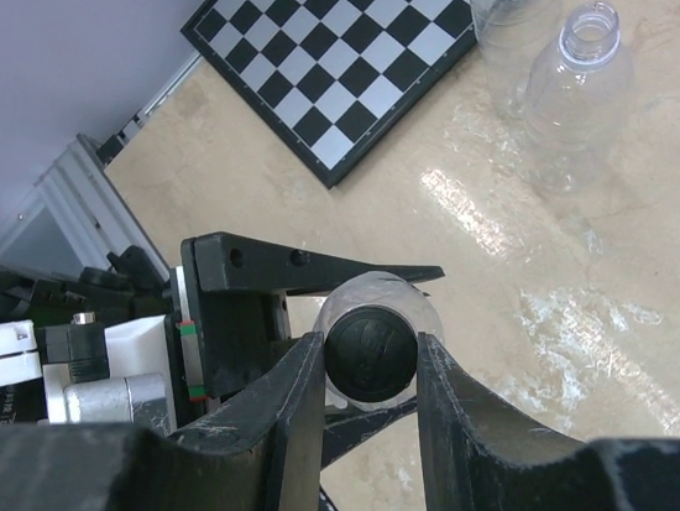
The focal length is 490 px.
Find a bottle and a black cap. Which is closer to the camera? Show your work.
Bottle: pixel (580, 89), depth ≈ 28.4 cm
Black cap: pixel (371, 343), depth ≈ 15.0 cm
Comparison: 15.0 < 28.4
Closer: black cap
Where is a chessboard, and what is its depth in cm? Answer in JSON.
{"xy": [330, 58], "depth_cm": 52.2}
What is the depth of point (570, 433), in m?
0.412
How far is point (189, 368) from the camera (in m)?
0.177
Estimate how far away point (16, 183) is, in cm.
63.8
